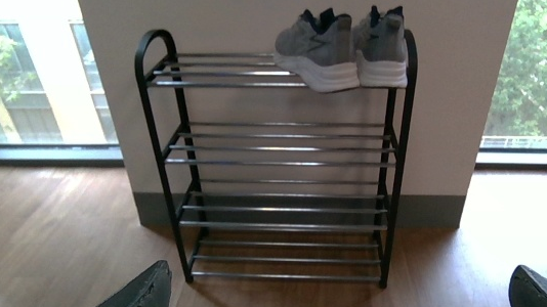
Q: The grey sneaker @ column 314, row 48 — how wide is it in reality?
A: 5.3 in
B: 7.7 in
A: A
Q: Please report the distance between the lens and the grey sneaker @ column 314, row 48.
A: 24.7 in
B: 49.1 in
A: A
